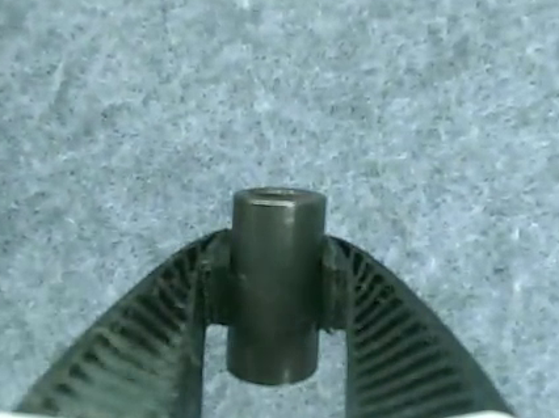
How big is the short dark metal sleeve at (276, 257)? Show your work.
Physical span ≈ 3.8 cm
Edges: (271, 384), (280, 189)
Span in pixels = √((280 − 271)² + (384 − 189)²) = 195 px
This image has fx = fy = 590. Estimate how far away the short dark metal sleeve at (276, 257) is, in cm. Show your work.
Distance = focal length × physical span ÷ span in pixels = 590 × 3.8 ÷ 195 = 11.5 cm
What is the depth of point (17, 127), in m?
0.166
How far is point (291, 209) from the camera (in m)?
0.112
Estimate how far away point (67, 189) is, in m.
0.164
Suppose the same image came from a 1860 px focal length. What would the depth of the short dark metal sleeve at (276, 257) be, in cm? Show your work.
Distance = focal length × physical span ÷ span in pixels = 1860 × 3.8 ÷ 195 = 36.2 cm
